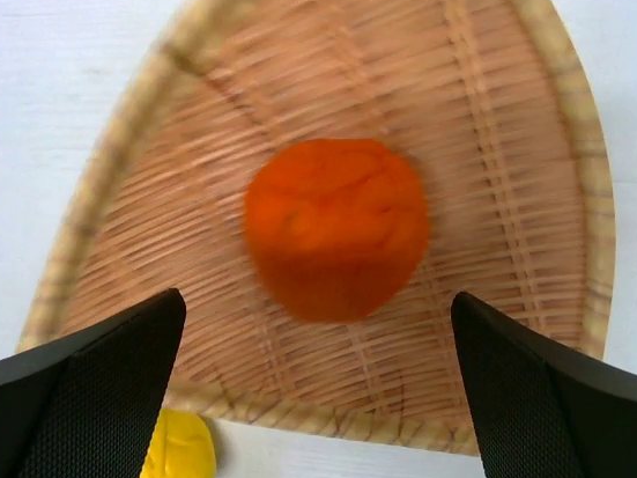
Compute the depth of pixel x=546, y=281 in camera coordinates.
6.7 inches.
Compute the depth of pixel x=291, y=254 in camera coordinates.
5.4 inches.
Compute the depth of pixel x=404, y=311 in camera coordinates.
7.7 inches.
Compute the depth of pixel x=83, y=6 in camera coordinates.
7.5 inches.
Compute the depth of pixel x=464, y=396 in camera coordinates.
7.7 inches.
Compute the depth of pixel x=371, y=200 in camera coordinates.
5.5 inches.
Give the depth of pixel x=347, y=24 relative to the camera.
6.2 inches.
